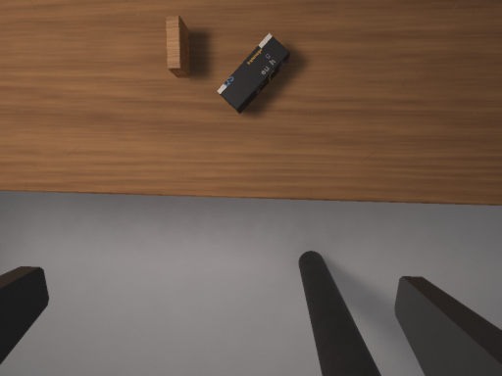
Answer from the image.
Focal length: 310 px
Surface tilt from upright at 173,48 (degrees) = 89
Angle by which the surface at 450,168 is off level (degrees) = 0
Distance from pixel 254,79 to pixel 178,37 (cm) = 8.3
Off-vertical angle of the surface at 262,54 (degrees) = 90
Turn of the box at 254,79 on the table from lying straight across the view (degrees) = 46
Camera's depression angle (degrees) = 84
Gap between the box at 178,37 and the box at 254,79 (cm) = 4.0
